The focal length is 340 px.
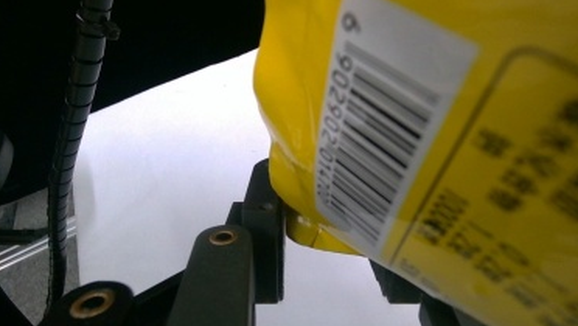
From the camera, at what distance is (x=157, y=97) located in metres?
0.401

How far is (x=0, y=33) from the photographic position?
32.08 inches

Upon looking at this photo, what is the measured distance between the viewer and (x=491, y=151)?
0.137 feet

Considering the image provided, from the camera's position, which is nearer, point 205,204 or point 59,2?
point 205,204

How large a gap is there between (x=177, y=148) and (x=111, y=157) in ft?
0.230

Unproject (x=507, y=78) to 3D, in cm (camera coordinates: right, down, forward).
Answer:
(2.5, -1.0, 3.8)

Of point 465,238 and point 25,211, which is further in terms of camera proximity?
point 25,211

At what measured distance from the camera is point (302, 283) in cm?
21.2

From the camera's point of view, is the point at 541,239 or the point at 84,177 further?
the point at 84,177

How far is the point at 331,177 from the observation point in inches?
2.64

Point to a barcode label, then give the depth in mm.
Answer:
(387, 120), 51 mm

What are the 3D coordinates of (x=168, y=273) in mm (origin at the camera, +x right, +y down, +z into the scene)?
(-84, 77, 235)

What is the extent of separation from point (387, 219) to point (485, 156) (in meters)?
0.022

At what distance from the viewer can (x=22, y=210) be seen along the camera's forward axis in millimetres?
1258

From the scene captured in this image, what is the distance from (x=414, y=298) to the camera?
0.287ft

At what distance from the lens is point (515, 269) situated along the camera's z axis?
0.046m

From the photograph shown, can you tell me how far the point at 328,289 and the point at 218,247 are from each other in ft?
0.495

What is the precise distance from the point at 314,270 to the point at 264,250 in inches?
5.56
